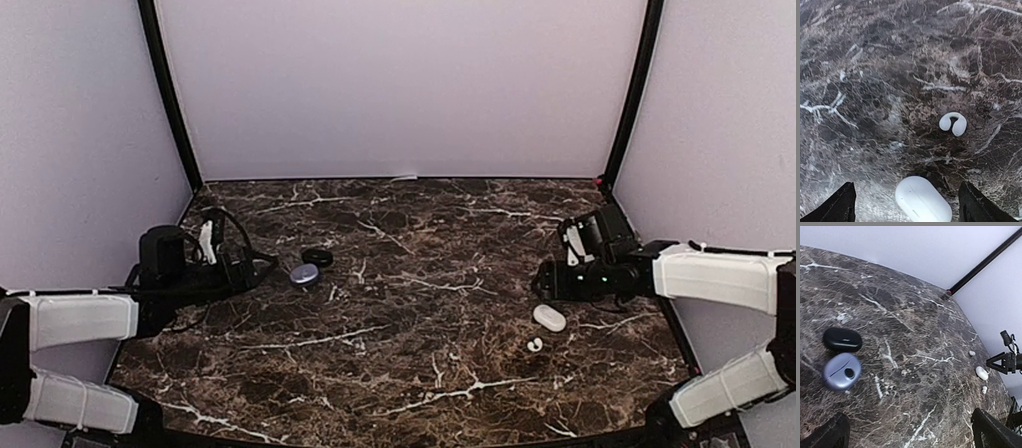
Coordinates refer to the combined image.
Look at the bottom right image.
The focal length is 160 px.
How far does the glossy black case at (842, 339) sit to either side of the jaws?
Answer: 10.2 cm to the left
If the jaws kept going straight ahead, would they pass within 4.1 cm of the matte lavender case at (841, 371)?
Answer: No
How far forward of the tool tip is the glossy black case at (842, 339), along the tool axis?
Answer: Approx. 14.4 cm
fingertips to the matte lavender case at (841, 371), forward component along the gripper's pointing direction only?
Answer: Approx. 9.6 cm
